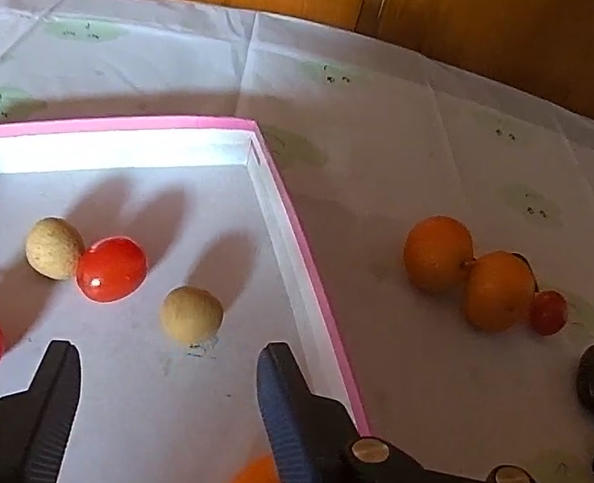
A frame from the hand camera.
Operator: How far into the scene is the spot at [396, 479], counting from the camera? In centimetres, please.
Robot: 7.6 cm
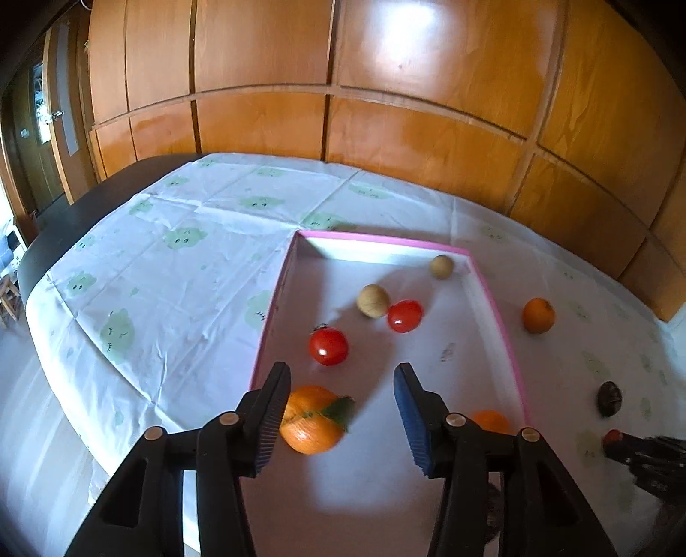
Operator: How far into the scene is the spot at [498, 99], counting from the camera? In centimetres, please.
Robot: 28.6 cm
